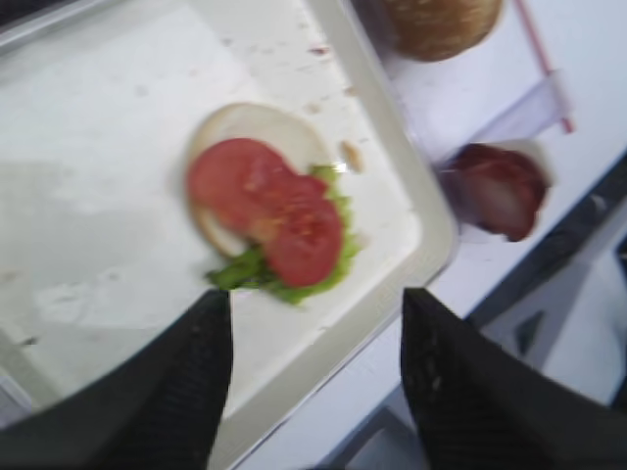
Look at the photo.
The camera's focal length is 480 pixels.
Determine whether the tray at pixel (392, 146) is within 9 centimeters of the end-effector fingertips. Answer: no
